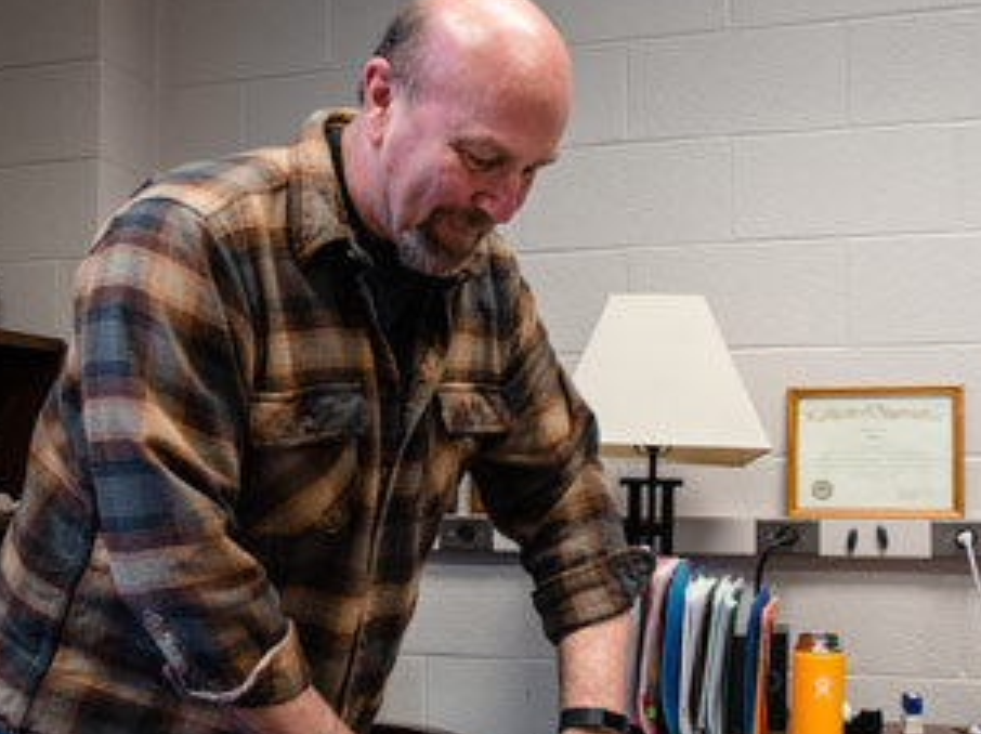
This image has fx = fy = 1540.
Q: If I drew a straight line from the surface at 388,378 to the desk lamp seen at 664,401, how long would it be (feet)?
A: Roughly 2 feet
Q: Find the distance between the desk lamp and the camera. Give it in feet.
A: Roughly 7 feet
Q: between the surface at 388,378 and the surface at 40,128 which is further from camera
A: The surface at 40,128
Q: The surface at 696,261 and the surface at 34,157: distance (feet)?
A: Roughly 4 feet
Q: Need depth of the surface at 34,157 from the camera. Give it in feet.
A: Roughly 9 feet
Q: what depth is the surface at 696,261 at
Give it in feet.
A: Roughly 8 feet
